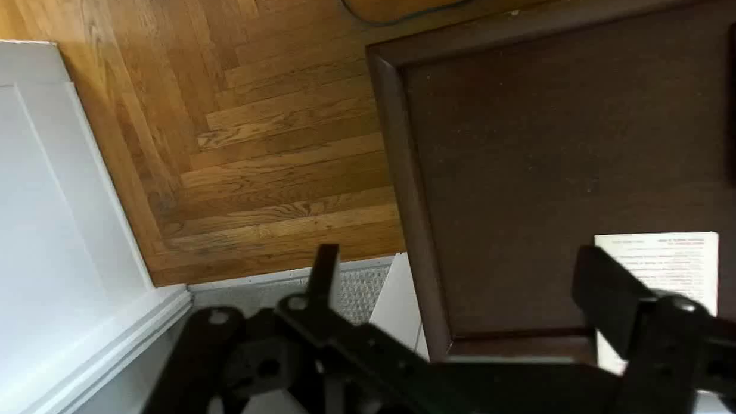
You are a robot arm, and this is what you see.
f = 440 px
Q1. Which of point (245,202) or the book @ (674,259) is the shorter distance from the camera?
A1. the book @ (674,259)

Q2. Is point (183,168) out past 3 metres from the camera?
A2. no

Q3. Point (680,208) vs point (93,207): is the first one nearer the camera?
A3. yes

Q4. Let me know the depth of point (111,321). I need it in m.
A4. about 1.41 metres

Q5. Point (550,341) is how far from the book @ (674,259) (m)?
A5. about 0.18 metres

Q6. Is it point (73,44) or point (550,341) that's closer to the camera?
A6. point (550,341)

